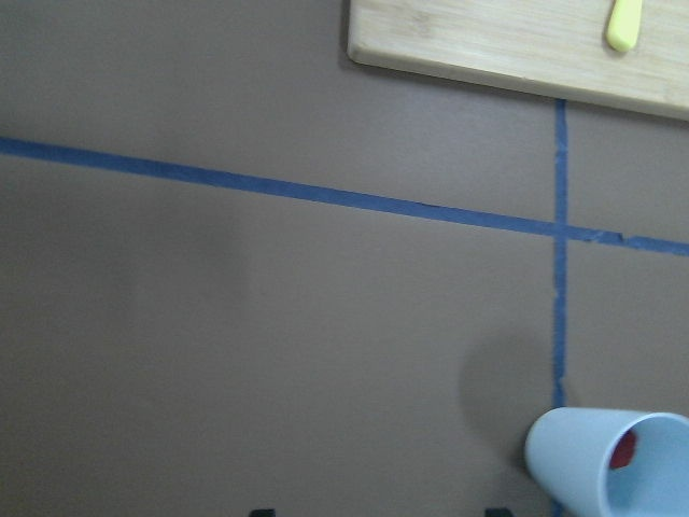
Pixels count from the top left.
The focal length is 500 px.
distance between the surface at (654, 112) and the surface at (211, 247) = 332 mm
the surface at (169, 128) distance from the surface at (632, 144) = 325 mm
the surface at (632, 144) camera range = 368 mm
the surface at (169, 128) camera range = 307 mm
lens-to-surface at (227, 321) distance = 301 mm
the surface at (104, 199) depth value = 295 mm
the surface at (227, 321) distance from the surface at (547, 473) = 210 mm
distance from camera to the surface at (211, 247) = 304 mm
